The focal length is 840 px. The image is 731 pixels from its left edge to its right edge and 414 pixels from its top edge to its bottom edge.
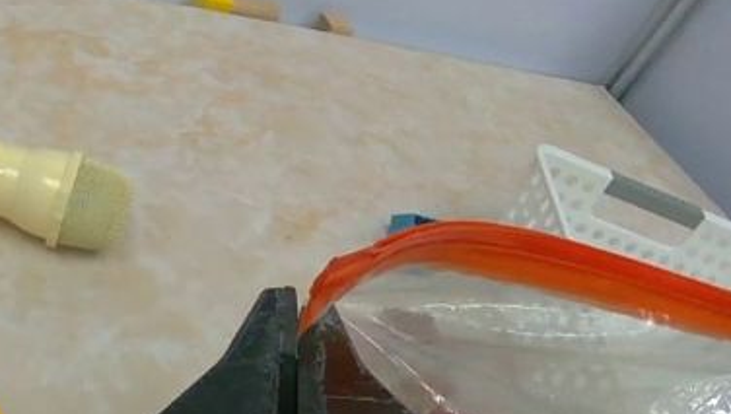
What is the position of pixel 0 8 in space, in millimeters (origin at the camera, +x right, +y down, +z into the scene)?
(-251, -136, 555)

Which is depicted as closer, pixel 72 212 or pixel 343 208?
pixel 72 212

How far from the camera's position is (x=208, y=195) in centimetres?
51.4

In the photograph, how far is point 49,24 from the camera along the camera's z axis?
1.873 feet

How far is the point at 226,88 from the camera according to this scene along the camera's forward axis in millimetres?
615

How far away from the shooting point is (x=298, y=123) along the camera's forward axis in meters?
0.628

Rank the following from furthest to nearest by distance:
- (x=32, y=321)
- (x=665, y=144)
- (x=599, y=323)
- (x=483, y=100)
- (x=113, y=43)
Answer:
(x=665, y=144)
(x=483, y=100)
(x=113, y=43)
(x=32, y=321)
(x=599, y=323)

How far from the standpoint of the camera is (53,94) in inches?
20.20

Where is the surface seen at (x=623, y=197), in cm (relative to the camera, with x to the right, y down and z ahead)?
(18.0, -0.7, 61.1)

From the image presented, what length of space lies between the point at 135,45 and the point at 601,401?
0.480m

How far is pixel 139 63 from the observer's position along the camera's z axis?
0.586 metres

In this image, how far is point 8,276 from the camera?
0.393 meters

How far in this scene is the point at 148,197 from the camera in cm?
48.5

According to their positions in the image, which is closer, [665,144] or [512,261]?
[512,261]

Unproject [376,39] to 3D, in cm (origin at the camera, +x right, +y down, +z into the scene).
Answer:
(0.8, -16.9, 85.3)

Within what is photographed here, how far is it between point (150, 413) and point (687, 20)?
83.7cm

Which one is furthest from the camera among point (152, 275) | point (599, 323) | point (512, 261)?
point (152, 275)

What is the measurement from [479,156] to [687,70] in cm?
40.0

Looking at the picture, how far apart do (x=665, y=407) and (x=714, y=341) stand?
2.1 centimetres

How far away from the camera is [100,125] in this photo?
20.22 inches

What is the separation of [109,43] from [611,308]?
47.9 cm

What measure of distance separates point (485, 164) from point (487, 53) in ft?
0.832

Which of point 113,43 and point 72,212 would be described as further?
point 113,43
